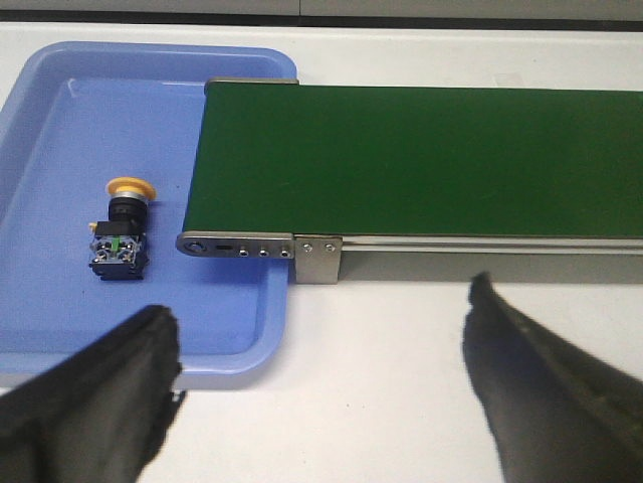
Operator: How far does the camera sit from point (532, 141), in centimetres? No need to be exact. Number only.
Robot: 39
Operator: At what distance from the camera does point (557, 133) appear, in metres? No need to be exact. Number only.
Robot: 0.40
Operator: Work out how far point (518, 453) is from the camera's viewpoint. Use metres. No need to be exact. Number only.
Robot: 0.09
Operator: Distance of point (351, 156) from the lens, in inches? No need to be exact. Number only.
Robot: 15
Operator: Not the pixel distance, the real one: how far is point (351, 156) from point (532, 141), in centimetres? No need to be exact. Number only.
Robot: 15
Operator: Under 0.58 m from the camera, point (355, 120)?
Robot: Yes.
